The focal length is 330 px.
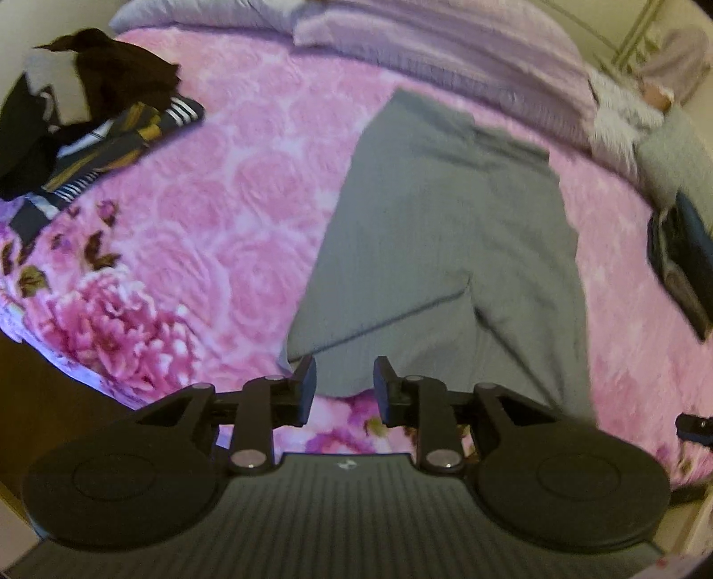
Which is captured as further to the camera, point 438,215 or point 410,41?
point 410,41

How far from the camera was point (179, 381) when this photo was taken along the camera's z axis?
11.68 inches

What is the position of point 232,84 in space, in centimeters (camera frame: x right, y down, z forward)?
(-22.7, -39.7, 53.5)

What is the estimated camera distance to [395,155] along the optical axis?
0.504m

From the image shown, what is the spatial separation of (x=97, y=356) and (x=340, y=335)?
27.5cm

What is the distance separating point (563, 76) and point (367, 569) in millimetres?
878

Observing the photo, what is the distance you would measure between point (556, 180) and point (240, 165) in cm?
62.3

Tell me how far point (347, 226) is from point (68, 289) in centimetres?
36.9

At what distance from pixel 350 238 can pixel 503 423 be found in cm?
35.2

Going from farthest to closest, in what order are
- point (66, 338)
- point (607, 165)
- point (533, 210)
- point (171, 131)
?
point (607, 165), point (533, 210), point (171, 131), point (66, 338)

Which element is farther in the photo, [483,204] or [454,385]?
[483,204]

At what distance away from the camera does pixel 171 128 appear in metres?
0.432

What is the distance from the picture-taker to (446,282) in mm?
405

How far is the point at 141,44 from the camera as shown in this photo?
570 mm

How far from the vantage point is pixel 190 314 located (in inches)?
12.78

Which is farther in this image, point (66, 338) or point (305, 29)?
point (305, 29)

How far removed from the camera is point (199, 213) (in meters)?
0.385

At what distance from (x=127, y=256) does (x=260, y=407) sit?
357 millimetres

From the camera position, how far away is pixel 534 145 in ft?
2.038

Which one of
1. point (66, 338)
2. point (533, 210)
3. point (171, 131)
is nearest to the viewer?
point (66, 338)

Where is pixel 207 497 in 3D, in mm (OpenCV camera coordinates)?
(-25, 38, 47)

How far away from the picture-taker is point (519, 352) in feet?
1.238

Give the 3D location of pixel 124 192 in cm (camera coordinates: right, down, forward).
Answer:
(-31.4, -13.4, 37.7)
